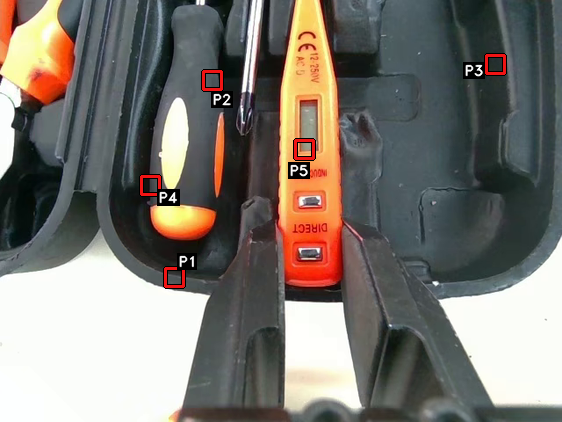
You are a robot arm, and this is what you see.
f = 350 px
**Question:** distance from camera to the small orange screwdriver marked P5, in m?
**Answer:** 0.093 metres

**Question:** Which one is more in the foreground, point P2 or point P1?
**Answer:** point P1

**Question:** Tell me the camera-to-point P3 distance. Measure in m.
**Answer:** 0.119 metres

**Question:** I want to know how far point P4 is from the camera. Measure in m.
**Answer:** 0.117 metres

